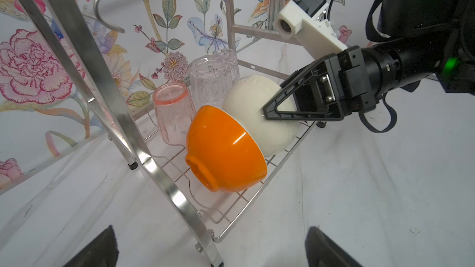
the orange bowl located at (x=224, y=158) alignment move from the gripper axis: Right by 1.6 cm and down by 3.0 cm
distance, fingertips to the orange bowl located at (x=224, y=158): 11.4 cm
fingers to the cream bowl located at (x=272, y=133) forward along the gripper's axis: 14.5 cm
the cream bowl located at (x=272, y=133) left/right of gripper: Right
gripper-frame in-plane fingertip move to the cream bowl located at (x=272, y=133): Right by 7.6 cm and down by 2.1 cm
